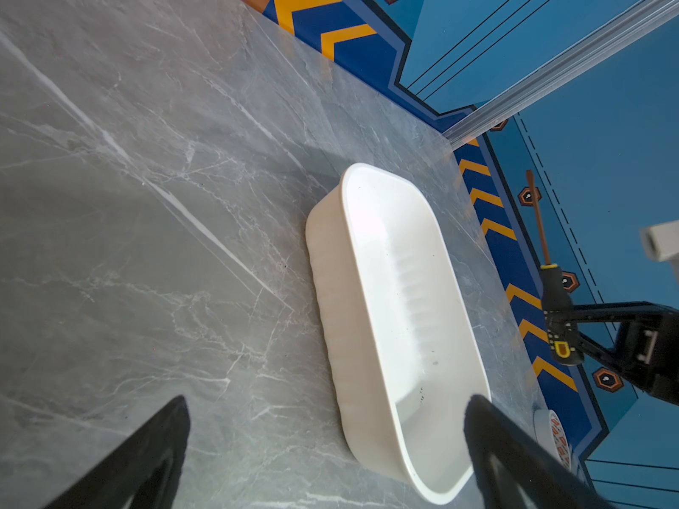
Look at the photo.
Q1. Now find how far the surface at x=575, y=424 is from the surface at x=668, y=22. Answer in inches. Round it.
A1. Around 31in, point to point.

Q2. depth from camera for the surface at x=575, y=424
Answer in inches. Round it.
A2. I'd say 26in.

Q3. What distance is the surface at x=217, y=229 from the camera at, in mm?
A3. 207mm or so.

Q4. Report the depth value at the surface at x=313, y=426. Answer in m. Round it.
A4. It's about 0.21m away.

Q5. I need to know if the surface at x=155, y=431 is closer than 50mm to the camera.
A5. no

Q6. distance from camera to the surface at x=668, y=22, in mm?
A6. It's about 551mm away.

